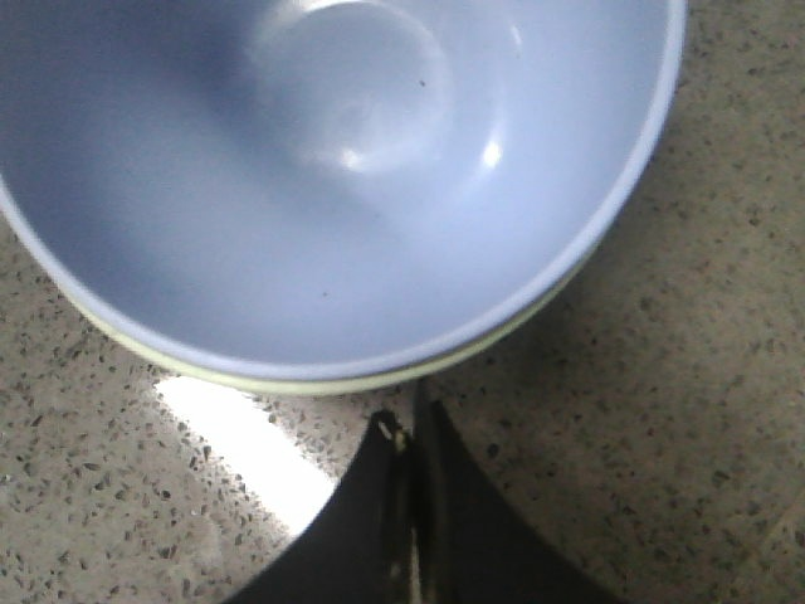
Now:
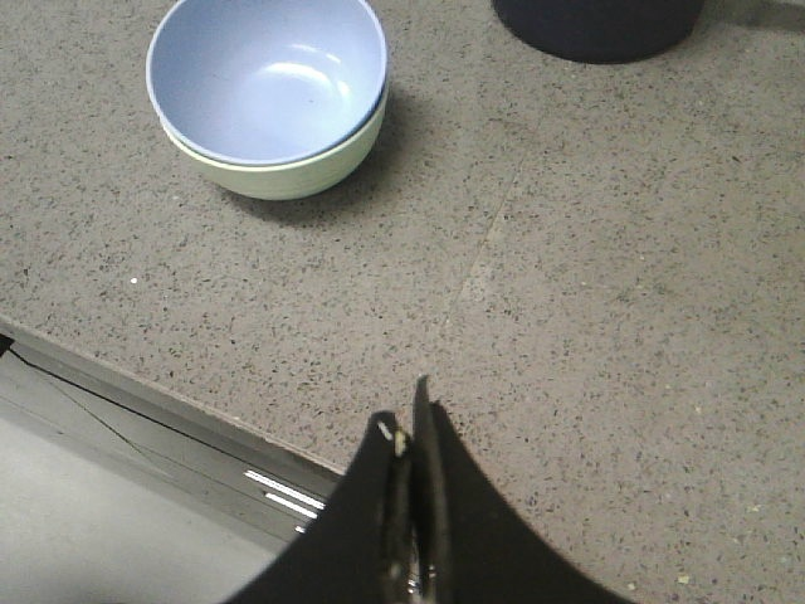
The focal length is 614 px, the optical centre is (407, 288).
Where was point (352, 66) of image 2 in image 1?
[543, 32]
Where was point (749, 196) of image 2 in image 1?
out of view
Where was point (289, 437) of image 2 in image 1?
out of view
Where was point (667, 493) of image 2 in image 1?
out of view
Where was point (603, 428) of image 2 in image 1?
out of view
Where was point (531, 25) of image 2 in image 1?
out of view
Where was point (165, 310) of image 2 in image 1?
out of view
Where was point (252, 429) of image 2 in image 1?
out of view
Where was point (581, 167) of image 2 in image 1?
out of view
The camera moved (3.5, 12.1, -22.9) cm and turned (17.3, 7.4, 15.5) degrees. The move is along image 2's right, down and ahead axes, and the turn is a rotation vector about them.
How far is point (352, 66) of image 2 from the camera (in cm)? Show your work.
Match in image 1: (543, 32)
Lens distortion: small
Corrected for the turn = (543, 32) rotated by (-17.3, -7.4, -15.5) degrees = (412, 217)
Parallax in y = 217 − 66 = 151 px
Pixels from centre = 217 − 288 = -71 px
Depth = (focal length × move down − pixels from centre × move ahead) ÷ parallax = (614 × 12.1 − (-71) × (-22.9)) ÷ 151 = (7429.4 − 1625.9) ÷ 151 = 5803.5 ÷ 151 = 38.4 cm
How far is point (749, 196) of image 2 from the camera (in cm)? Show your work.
Match in image 1: out of view, so can't triangulate
Estimated depth ≈ 36.0 cm
